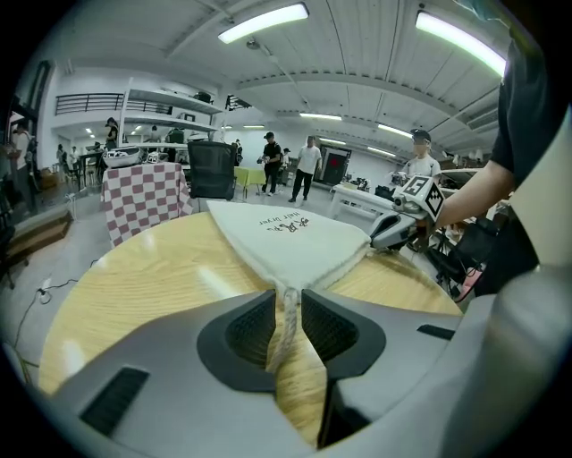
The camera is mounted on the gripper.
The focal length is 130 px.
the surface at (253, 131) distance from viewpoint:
5.12 meters
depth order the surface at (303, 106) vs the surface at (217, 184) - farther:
The surface at (303, 106)
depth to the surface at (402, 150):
4.20 meters
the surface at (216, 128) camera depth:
2.34 meters
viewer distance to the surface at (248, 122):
4.99 meters
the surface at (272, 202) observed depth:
3.18 meters
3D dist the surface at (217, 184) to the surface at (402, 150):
6.86 meters
